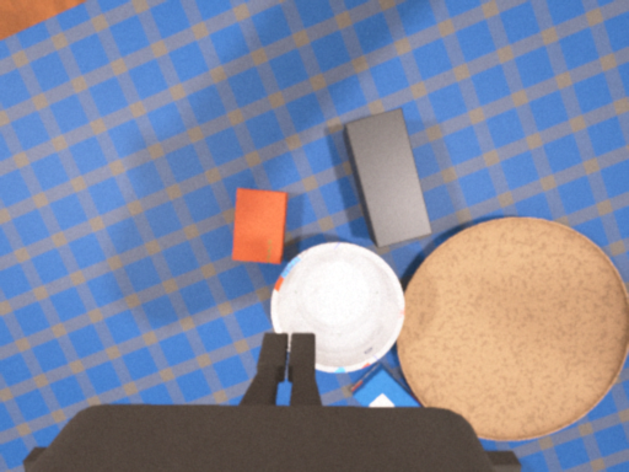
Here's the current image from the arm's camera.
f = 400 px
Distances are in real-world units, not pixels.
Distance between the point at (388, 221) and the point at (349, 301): 10.1 cm
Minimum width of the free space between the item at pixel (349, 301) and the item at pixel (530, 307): 1.4 cm
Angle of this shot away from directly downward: 7°
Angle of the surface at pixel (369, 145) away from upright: 90°
